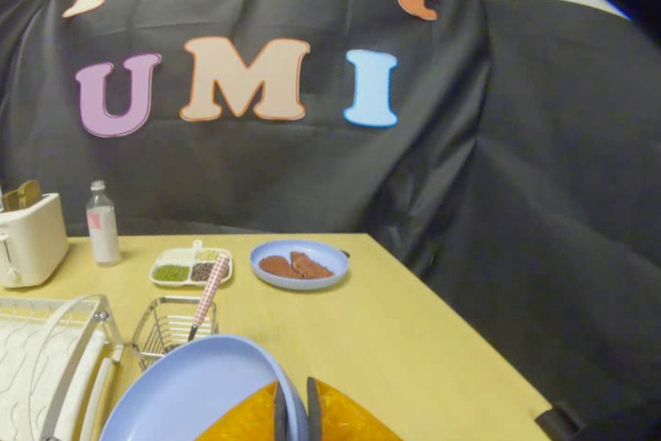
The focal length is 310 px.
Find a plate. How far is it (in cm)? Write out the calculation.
Pixel: (322, 253)
Opposite edges: (251, 265), (348, 265)
Apparent span = 348 − 251 = 97 px
True span ≈ 20.1 cm
Distance from the camera = focal length × true span ÷ apparent span = 310 × 20.1 ÷ 97 = 64.2 cm
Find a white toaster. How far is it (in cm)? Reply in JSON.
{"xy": [40, 243], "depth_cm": 46.8}
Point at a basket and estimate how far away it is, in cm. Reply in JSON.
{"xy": [165, 324], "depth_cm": 43.4}
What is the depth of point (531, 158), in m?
0.65
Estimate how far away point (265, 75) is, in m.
0.72
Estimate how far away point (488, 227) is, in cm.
82.9
